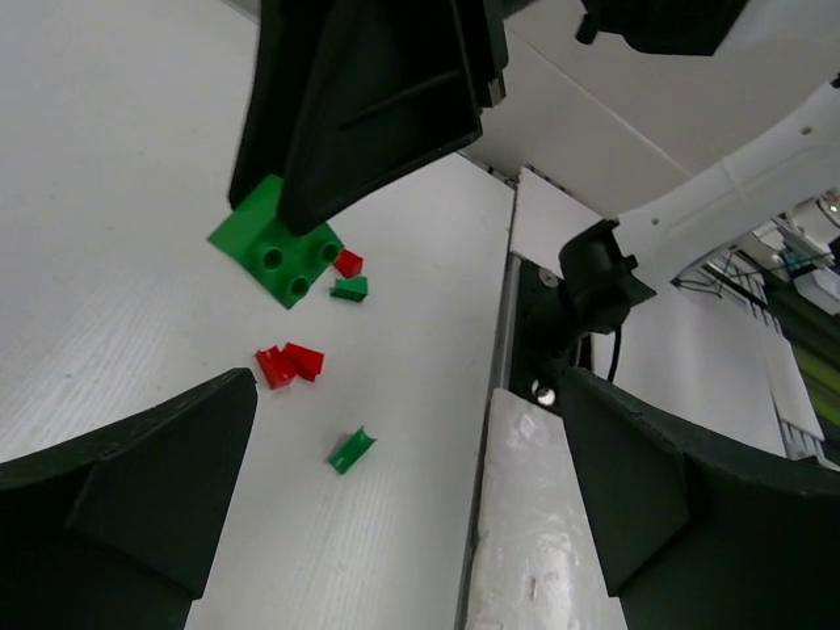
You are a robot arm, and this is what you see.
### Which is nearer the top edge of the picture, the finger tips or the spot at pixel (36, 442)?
the finger tips

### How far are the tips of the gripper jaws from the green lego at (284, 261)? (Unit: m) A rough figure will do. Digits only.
0.06

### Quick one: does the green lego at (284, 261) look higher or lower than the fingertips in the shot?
higher

